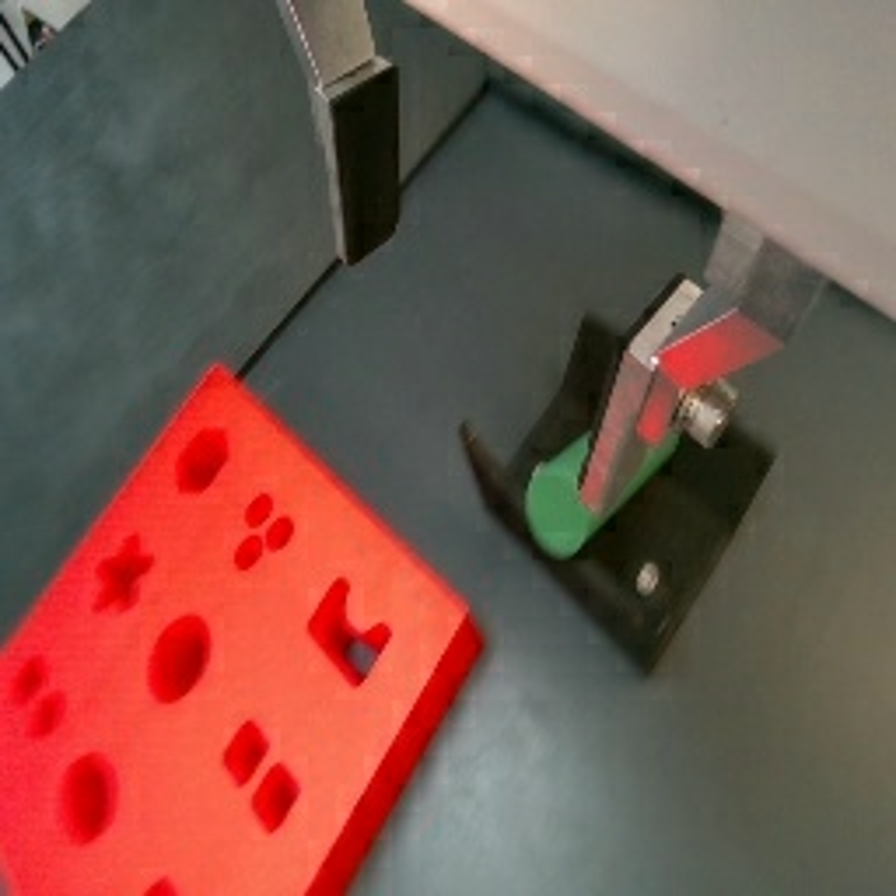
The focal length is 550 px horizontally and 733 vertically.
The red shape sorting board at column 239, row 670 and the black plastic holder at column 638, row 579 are 0.218 meters apart.
